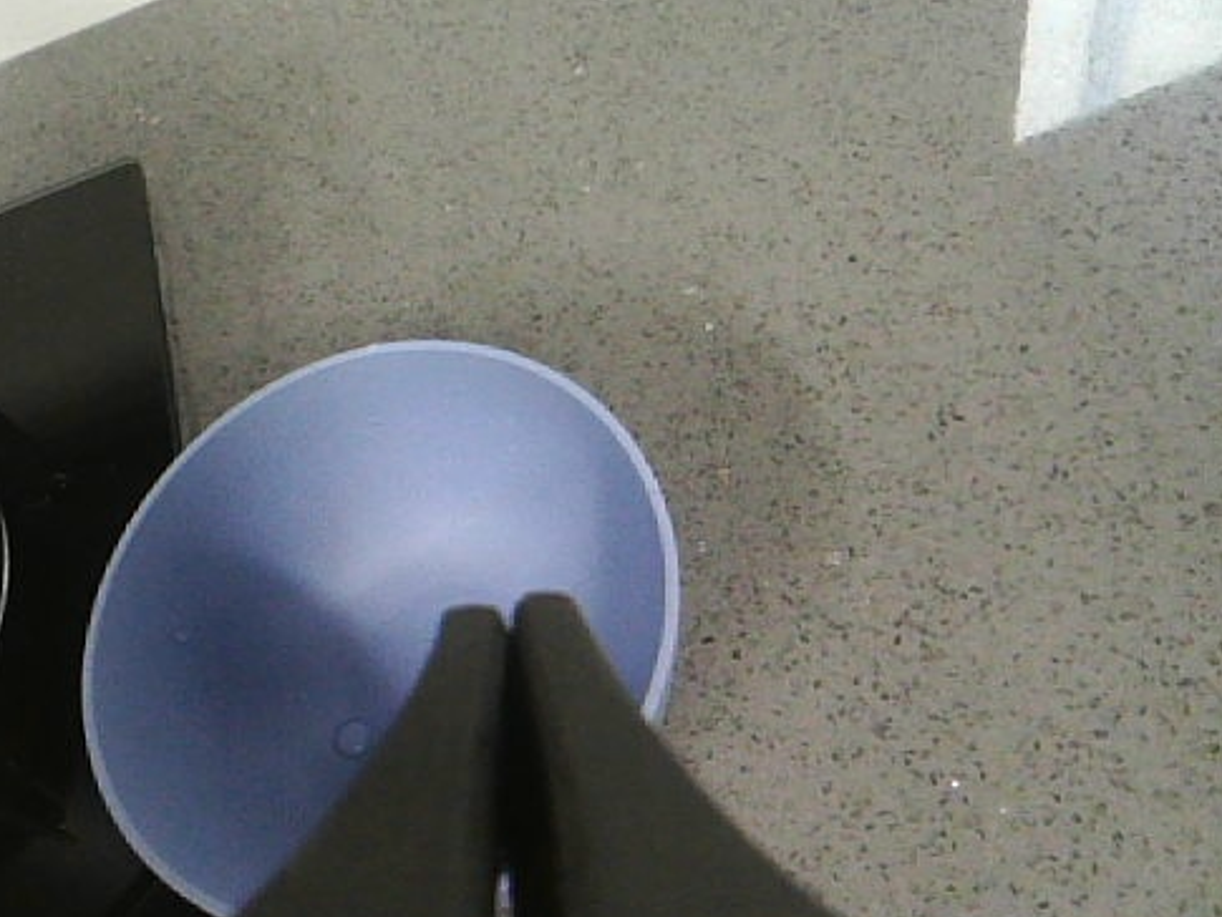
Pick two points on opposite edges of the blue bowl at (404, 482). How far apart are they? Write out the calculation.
Physical size ≈ 14.8 cm
Opposite edges: (87, 725), (645, 466)
Apparent size = sqrt((645 - 87)^2 + (725 - 466)^2) = 615 px
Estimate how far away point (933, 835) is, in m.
0.306
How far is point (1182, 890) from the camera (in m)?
0.287
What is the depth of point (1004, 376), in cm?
37.0
